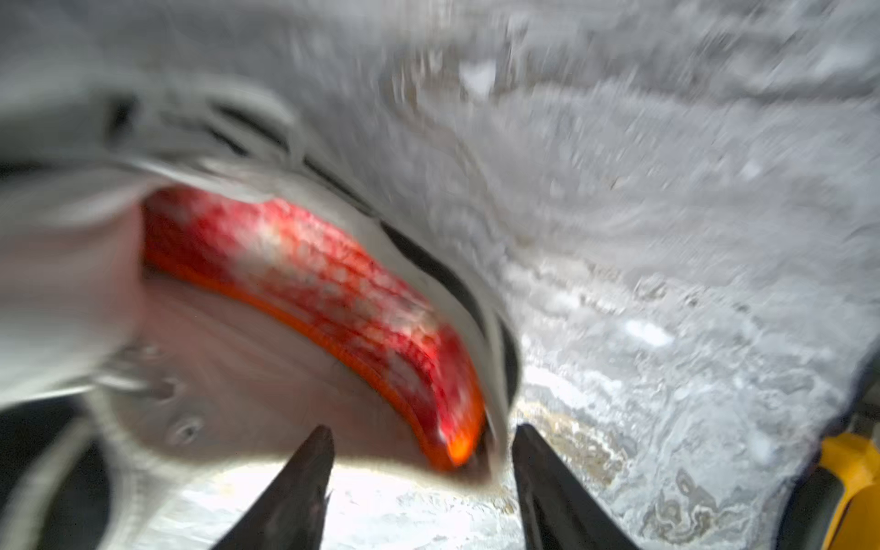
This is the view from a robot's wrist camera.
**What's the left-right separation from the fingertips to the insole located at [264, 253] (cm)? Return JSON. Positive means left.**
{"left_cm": 9.1}

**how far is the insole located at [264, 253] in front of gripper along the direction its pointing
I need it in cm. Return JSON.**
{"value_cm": 9.3}

